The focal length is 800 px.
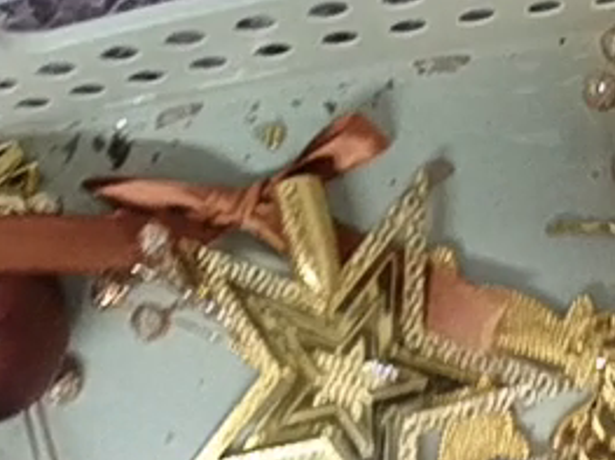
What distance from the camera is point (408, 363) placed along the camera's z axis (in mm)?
173

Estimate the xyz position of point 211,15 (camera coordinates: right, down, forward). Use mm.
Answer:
(-18, -41, 148)

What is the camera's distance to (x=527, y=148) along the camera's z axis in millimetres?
179

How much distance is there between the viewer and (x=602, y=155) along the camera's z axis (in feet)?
0.574

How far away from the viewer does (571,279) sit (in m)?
0.174

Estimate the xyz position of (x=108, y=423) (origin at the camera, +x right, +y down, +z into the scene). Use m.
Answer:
(-0.049, 0.048, 0.191)

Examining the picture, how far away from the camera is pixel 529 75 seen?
18.0 cm

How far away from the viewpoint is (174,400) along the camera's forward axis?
18.8 cm

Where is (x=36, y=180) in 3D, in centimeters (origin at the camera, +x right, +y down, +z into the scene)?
(-7.0, -1.2, 19.8)

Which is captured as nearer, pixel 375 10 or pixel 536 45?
pixel 375 10

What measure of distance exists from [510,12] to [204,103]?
0.252 feet

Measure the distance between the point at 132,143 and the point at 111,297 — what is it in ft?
0.127

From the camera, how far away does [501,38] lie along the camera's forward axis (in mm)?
175

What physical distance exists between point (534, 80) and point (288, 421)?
0.318 ft

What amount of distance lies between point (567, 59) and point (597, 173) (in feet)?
0.092

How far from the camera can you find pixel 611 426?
16.6 centimetres

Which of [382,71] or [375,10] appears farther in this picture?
[382,71]

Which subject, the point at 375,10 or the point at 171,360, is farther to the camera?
the point at 171,360

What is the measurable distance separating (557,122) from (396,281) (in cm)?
5.3

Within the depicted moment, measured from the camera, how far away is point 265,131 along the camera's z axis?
0.190m

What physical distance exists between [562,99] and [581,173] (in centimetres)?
1.8
